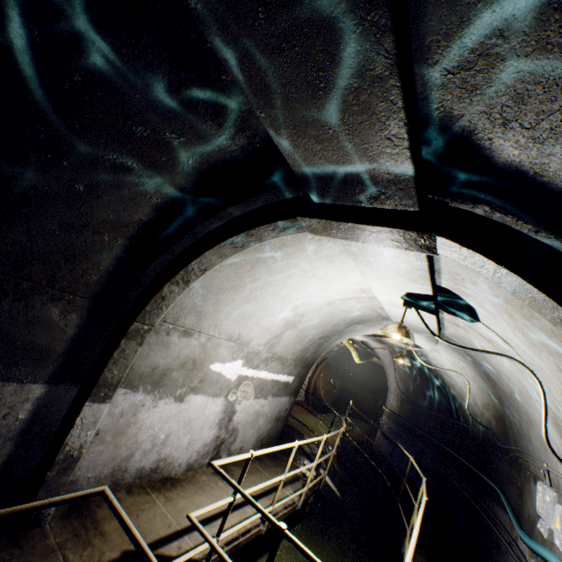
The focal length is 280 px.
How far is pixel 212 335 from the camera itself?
4191 millimetres

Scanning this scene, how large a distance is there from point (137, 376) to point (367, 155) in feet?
11.5

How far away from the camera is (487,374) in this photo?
5105 millimetres

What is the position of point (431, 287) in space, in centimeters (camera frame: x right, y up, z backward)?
(161, -7, -301)

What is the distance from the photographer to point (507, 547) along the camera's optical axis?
172 inches

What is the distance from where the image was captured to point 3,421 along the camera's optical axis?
2.54m

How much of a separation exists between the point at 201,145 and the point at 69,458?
332 cm

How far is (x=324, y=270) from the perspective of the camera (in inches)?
152

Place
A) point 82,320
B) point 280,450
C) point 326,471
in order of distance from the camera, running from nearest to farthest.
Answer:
1. point 82,320
2. point 326,471
3. point 280,450

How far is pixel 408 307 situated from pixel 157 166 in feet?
11.2

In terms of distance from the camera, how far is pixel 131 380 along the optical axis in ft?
11.2

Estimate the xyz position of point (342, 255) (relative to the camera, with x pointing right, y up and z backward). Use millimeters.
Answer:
(743, 305, -3422)

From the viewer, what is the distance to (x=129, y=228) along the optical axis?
2.55 metres

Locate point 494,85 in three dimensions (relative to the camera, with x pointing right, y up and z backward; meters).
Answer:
(0.77, 0.71, -1.02)

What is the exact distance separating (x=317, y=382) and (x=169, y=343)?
13644mm

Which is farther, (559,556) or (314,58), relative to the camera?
(559,556)

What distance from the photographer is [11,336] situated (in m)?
2.42

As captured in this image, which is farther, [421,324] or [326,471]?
[326,471]

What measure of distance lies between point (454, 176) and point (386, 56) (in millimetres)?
801

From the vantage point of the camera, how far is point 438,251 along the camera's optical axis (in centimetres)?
194

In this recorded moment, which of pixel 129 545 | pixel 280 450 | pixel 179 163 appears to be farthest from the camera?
pixel 280 450

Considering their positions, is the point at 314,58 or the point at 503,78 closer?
the point at 503,78

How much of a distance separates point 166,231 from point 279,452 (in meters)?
6.44
